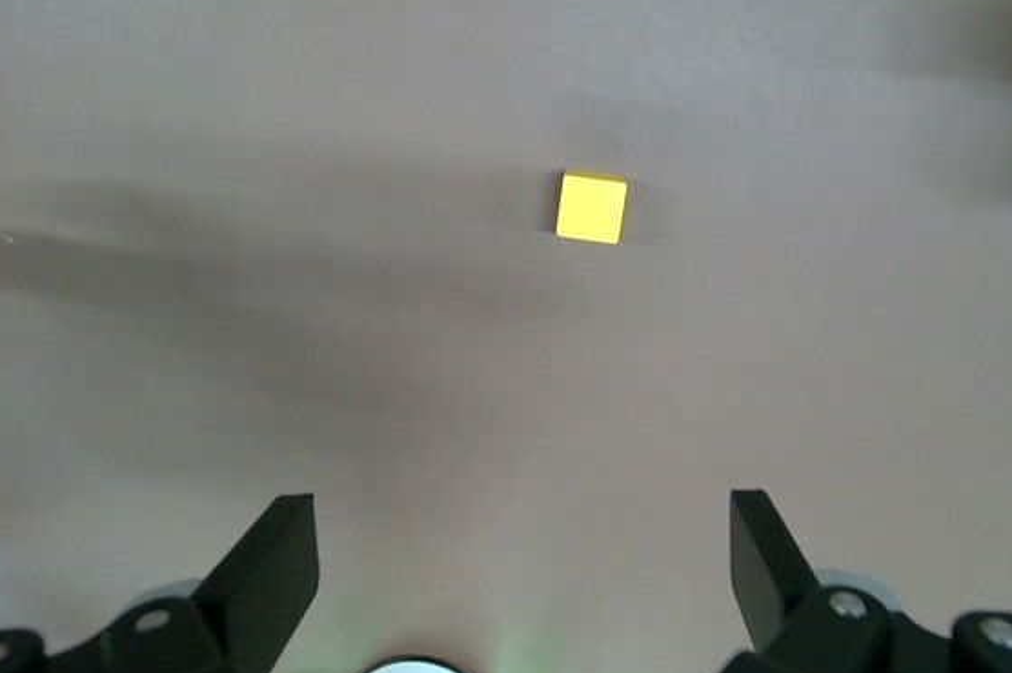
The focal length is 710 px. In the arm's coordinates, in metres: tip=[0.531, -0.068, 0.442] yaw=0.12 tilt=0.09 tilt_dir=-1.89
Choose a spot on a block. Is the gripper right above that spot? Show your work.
Block: pixel (590, 206)
Spot straight below the gripper: (571, 224)
Gap right in the image ≈ 0.016 m
Gap up in the image ≈ 0.014 m
Image right, in the arm's axes = (cos(yaw), sin(yaw)) = (cos(0.12), sin(0.12)) = (0.993, 0.120)
Image up, in the arm's axes = (-sin(yaw), cos(yaw)) = (-0.120, 0.993)
Move = gap right × image right + gap up × image up = 0.016 × (0.993, 0.120) + 0.014 × (-0.120, 0.993) = (0.014, 0.016) m
New position = tip + move = (0.531, -0.068) + (0.014, 0.016) = (0.545, -0.052) m
Distance to move = √(0.014² + 0.016²) = 0.021 m
Lined up (within 0.02 m)? 0.021 ≥ 0.02, so no
